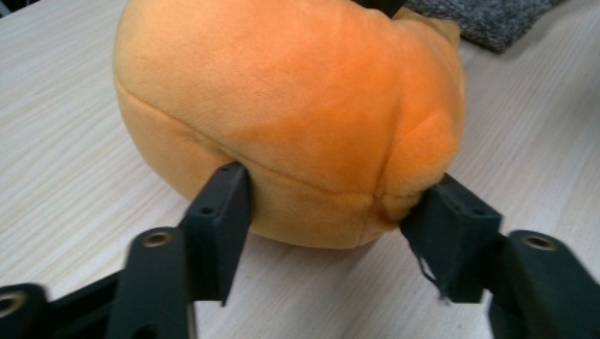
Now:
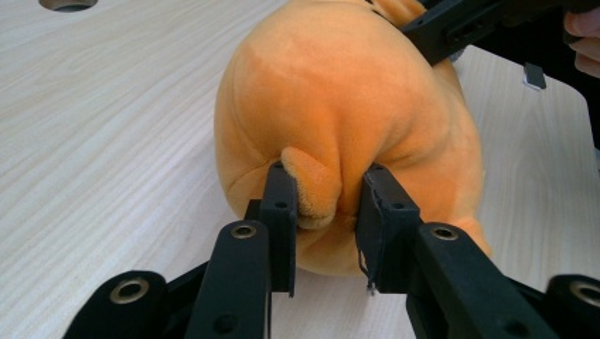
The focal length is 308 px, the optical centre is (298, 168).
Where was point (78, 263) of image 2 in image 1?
[108, 190]
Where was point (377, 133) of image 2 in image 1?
moved
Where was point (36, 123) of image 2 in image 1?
[109, 77]
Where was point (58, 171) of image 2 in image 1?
[114, 115]
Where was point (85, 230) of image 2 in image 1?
[121, 164]
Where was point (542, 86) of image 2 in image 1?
out of view
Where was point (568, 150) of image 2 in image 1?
out of view
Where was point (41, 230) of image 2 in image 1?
[90, 161]
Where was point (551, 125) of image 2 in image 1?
out of view
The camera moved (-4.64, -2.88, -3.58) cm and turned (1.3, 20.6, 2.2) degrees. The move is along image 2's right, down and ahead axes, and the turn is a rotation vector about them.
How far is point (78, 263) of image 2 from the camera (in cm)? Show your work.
Match in image 1: (108, 190)
Lens distortion: small
With the camera's turn undone = (108, 190) rotated by (-1.3, -20.6, -2.2) degrees = (-99, 220)
Parallax in x = -99 − 78 = -177 px
Pixels from centre = -99 − 298 = -397 px
Depth = (focal length × move right − pixels from centre × move ahead) ÷ parallax = (308 × (-4.64) − (-397) × (-3.58)) ÷ (-177) = (-1429.12 − 1421.26) ÷ (-177) = -2850.38 ÷ (-177) = 16.1 cm
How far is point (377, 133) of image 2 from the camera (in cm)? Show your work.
Match in image 1: it moved, so can't triangulate
Depth ≈ 8.8 cm
